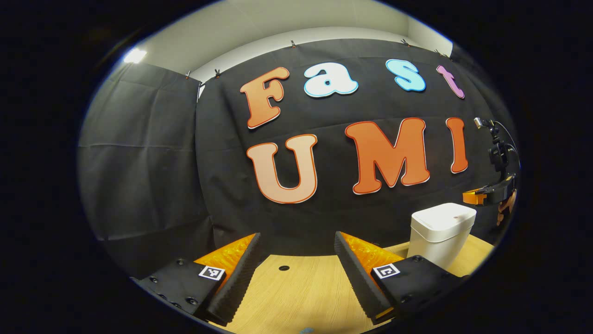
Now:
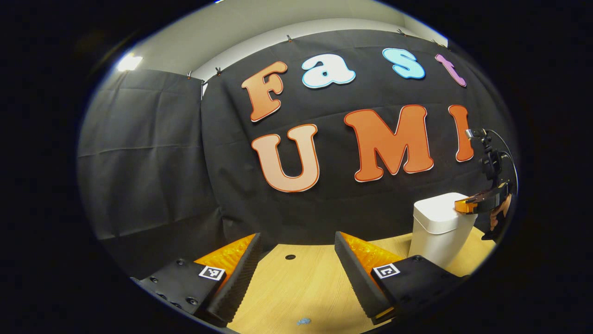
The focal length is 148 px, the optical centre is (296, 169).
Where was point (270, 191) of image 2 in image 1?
[264, 201]
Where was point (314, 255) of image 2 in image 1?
[309, 266]
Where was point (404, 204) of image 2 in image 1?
[401, 216]
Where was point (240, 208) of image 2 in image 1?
[231, 218]
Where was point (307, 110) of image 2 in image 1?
[307, 119]
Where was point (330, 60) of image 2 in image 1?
[333, 69]
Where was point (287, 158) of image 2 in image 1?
[283, 168]
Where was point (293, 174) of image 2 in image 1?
[289, 185]
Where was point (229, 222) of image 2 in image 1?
[220, 232]
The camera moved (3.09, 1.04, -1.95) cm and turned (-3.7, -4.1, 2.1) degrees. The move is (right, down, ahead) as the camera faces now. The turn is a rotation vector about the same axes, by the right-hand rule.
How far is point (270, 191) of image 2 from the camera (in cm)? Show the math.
Match in image 1: (264, 201)
Lens distortion: small
With the camera's turn undone = (264, 201) rotated by (3.7, 4.1, -2.1) degrees = (276, 192)
Parallax in x = 276 - 270 = 6 px, too small to triangulate
Depth by eye ≈ 72.5 cm
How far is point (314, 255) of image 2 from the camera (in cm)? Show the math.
Match in image 1: (309, 266)
Lens distortion: too large to triangulate
Depth by eye ≈ 56.1 cm
